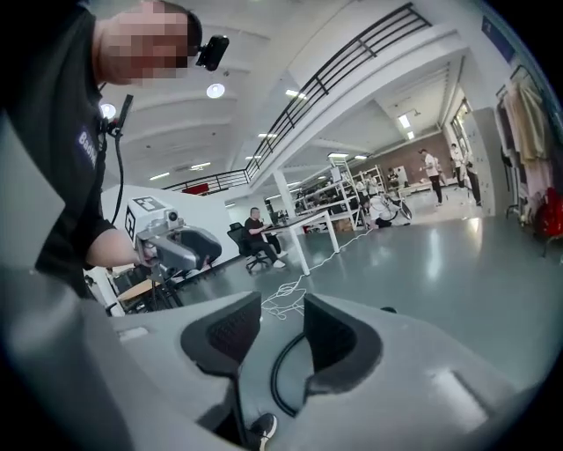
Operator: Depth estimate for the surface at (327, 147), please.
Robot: 363.9 cm
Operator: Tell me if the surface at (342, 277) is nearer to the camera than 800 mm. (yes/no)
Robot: No
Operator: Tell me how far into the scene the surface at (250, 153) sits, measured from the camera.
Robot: 723.4 cm
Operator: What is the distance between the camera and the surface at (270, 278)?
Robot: 201.8 cm
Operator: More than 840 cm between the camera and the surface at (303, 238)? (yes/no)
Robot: No
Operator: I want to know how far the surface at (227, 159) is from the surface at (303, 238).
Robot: 675.1 cm
